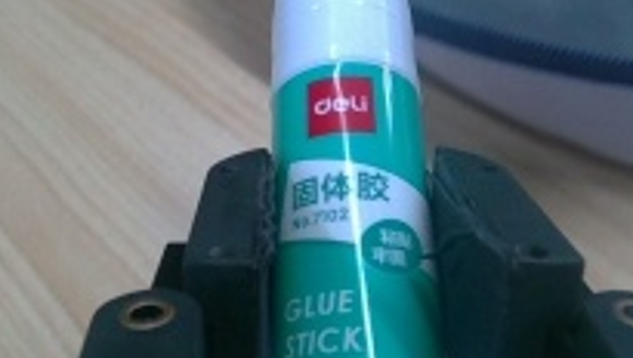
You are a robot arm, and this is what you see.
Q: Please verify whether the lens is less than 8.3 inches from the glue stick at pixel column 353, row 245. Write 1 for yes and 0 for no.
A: 1
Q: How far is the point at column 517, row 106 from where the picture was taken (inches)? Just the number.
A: 6.8
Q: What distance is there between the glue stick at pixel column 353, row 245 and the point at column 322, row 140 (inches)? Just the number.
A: 0.7
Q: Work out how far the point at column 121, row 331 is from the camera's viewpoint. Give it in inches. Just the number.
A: 2.6
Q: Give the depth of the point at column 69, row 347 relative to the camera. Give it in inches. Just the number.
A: 6.3
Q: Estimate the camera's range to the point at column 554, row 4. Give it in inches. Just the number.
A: 8.3
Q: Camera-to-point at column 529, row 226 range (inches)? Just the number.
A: 3.1
